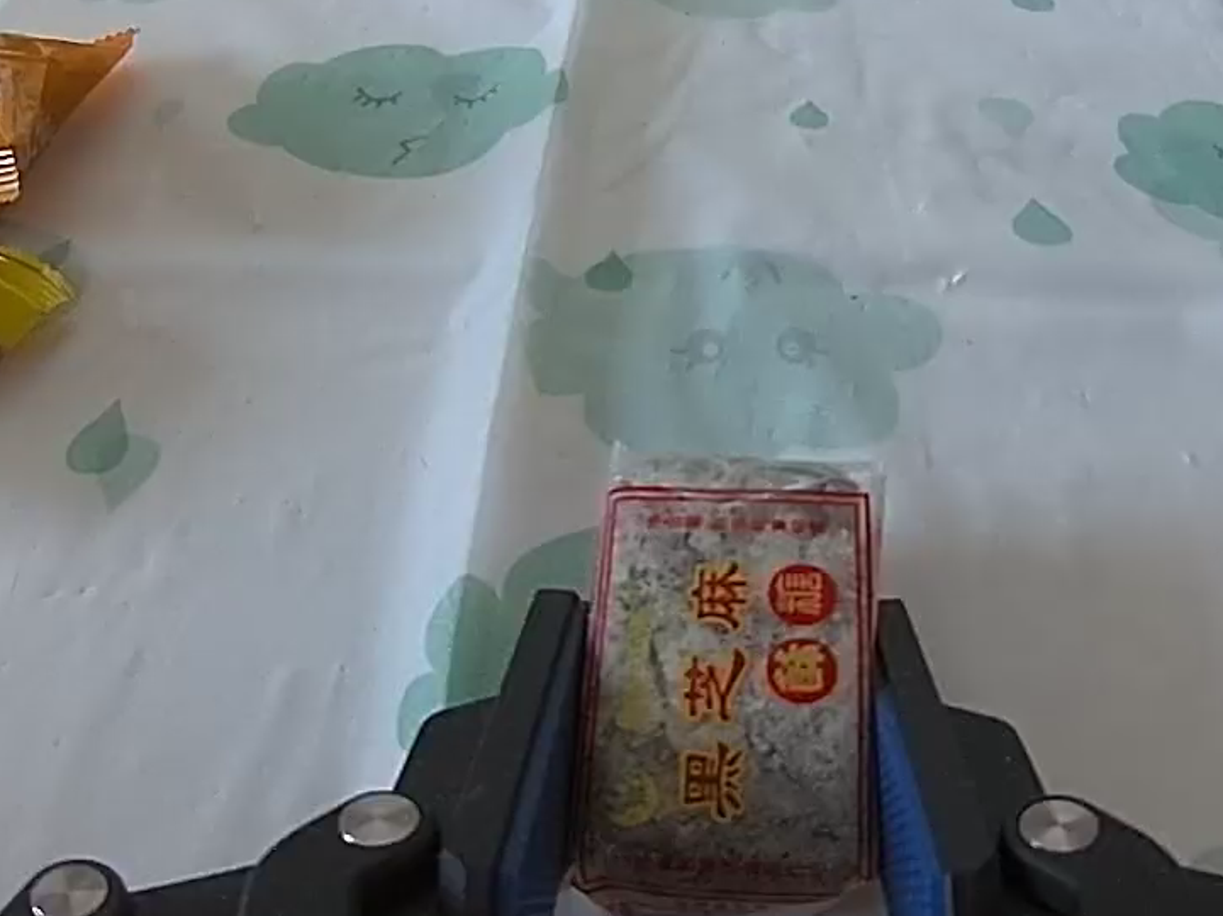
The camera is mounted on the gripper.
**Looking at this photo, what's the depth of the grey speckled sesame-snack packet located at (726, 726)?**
Looks like 0.102 metres.

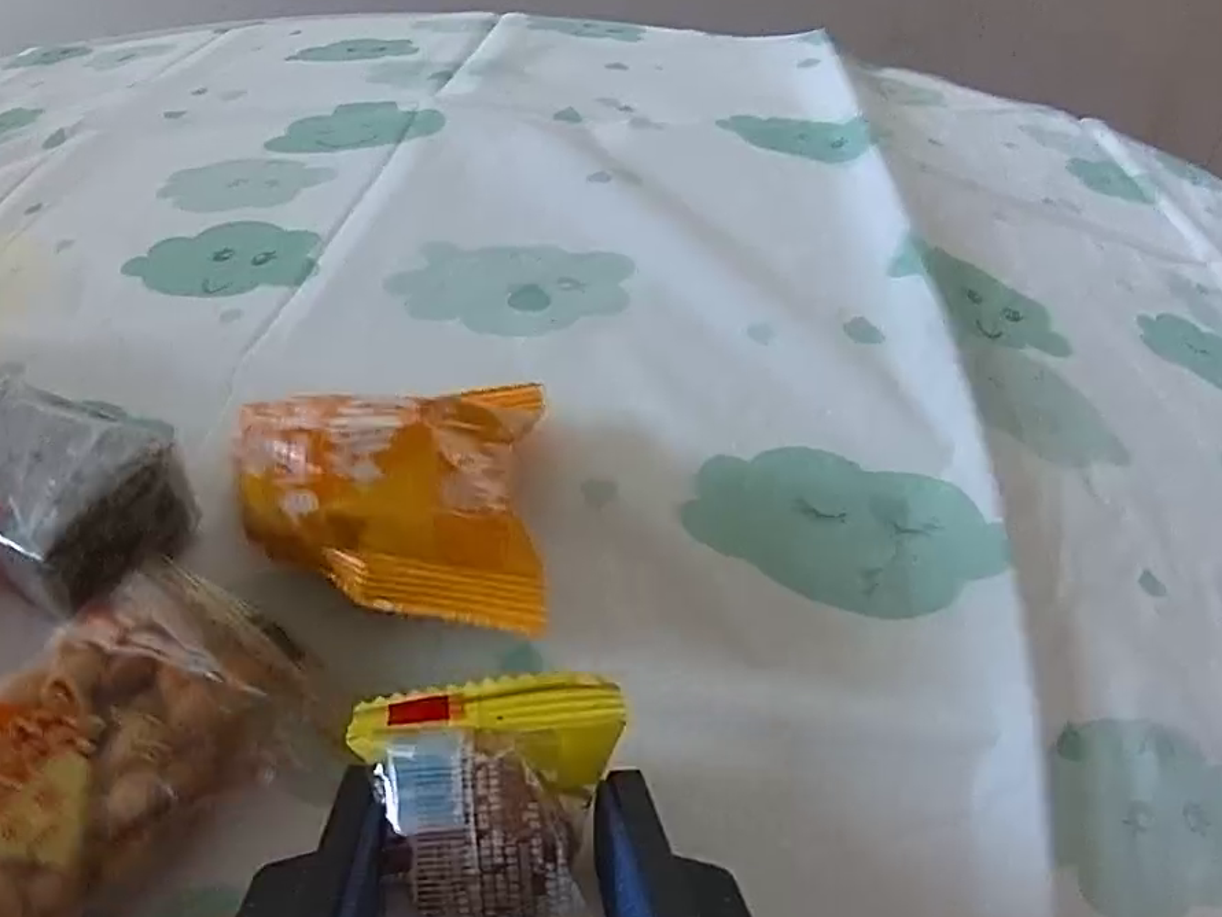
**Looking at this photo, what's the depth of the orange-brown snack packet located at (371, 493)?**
Looks like 0.130 metres.

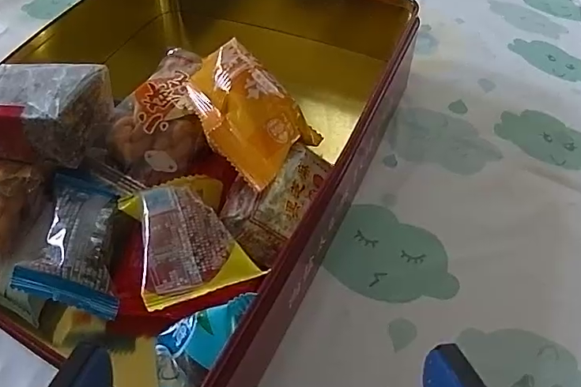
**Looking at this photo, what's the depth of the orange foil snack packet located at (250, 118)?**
Looks like 0.175 metres.

